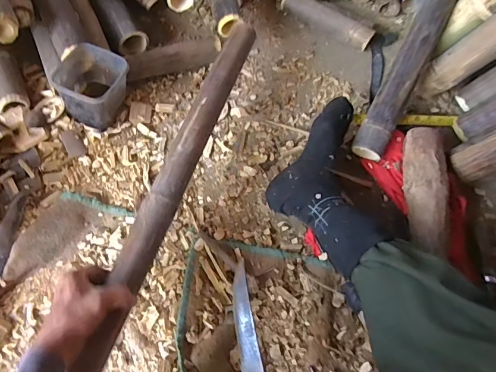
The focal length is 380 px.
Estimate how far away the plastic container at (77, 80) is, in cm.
75.5
